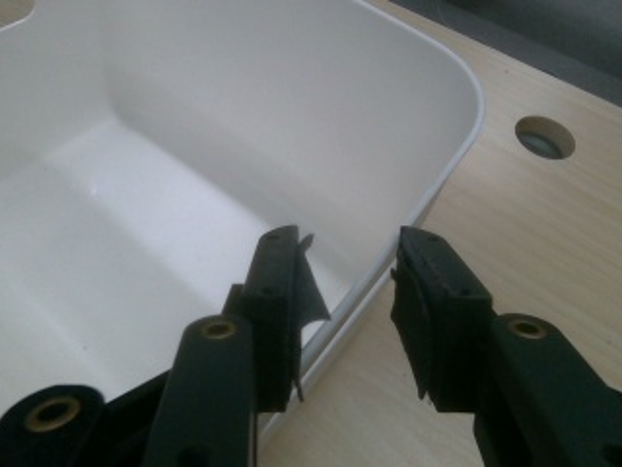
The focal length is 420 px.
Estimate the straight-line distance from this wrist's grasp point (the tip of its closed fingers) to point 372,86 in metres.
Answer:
0.12

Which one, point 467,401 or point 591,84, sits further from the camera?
point 591,84

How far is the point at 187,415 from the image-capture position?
51 millimetres

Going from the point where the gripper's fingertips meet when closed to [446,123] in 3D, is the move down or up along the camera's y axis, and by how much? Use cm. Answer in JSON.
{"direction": "up", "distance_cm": 5.4}

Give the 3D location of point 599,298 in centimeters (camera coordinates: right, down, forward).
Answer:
(18.5, 4.2, 26.9)

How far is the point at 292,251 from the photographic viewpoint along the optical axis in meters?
0.09

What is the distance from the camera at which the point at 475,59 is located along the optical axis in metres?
0.40

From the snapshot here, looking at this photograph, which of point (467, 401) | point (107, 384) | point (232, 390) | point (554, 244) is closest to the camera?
point (232, 390)

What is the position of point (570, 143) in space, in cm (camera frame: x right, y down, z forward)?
(21.5, -7.5, 34.9)

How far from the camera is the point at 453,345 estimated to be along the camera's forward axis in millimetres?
73

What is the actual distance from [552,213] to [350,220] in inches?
6.26

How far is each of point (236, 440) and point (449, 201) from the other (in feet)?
0.92

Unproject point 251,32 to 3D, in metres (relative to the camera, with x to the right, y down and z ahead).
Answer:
(-0.031, -0.107, 0.224)

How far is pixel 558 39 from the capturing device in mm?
1454

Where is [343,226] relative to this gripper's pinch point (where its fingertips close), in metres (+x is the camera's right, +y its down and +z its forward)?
(0.011, -0.011, 0.146)

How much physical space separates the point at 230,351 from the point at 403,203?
177 millimetres

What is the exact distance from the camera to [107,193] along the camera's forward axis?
0.913 feet

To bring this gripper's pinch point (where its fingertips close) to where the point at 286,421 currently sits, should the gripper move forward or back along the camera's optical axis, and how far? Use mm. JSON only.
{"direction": "forward", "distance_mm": 106}

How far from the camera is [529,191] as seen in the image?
1.028 feet

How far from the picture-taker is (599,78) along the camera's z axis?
135.8 cm

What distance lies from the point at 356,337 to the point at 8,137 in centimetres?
25.6

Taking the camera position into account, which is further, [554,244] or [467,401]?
[554,244]

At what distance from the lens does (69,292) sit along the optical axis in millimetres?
248

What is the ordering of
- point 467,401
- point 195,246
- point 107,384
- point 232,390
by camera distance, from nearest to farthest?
point 232,390 < point 467,401 < point 107,384 < point 195,246

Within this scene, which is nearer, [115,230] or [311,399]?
[311,399]

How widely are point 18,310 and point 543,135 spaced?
40.8cm

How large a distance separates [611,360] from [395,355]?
12.9cm
